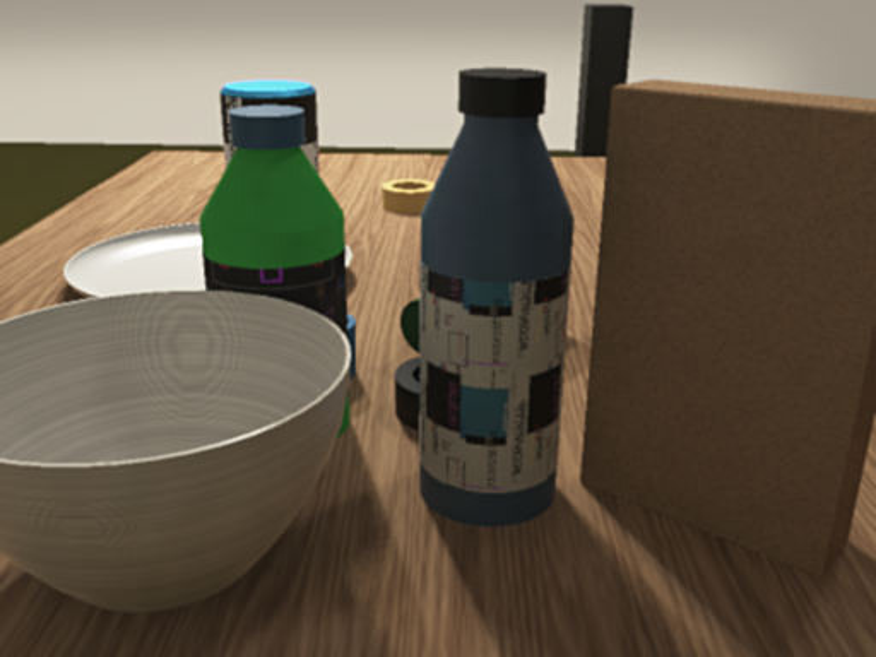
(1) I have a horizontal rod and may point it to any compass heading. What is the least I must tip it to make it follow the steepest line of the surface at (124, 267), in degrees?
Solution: 2
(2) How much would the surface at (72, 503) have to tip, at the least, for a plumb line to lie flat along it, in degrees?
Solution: 10
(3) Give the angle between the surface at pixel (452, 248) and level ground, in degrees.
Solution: 90
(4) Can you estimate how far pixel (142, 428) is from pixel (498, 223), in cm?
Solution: 17
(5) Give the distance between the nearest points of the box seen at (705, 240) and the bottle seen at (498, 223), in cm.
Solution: 1
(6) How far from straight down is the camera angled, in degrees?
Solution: 68
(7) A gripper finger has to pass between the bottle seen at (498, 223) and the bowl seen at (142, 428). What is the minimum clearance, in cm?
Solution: 3
